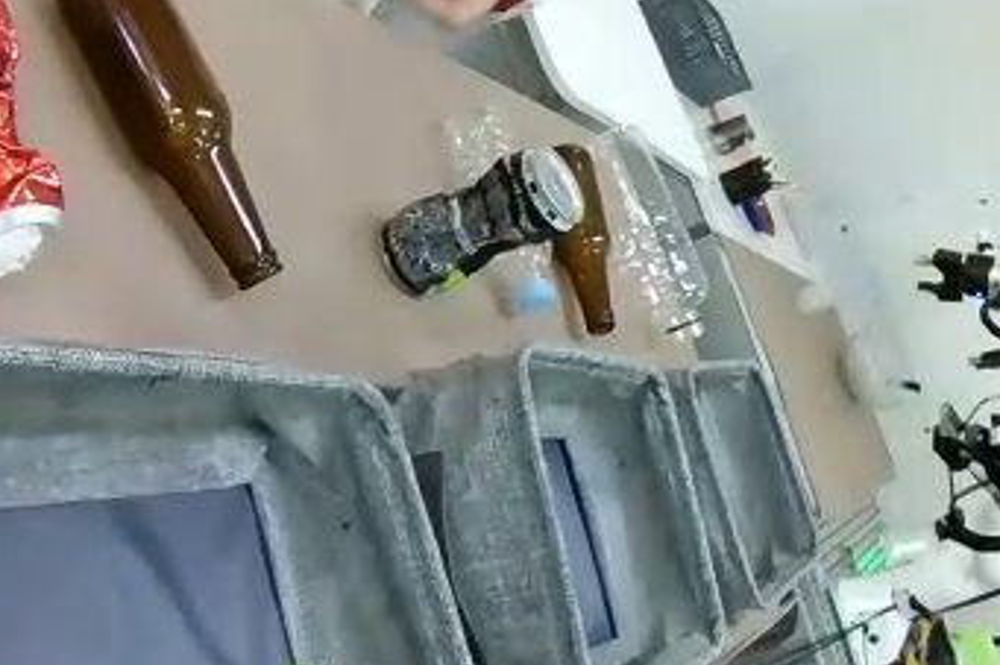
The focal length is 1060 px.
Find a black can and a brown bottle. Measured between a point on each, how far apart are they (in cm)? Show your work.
Black can: pixel (444, 238), depth ≈ 68.1 cm
Brown bottle: pixel (168, 106), depth ≈ 50.1 cm
Gap across the image ≈ 14.3 cm
Depth gap = 68.1 - 50.1 = 18.0 cm
Distance = sqrt(gap across the image^2 + depth gap^2) = sqrt(14.3^2 + 18.0^2) = 23.0 cm
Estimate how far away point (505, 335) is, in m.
0.818
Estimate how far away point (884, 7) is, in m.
3.167
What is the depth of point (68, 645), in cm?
38.5
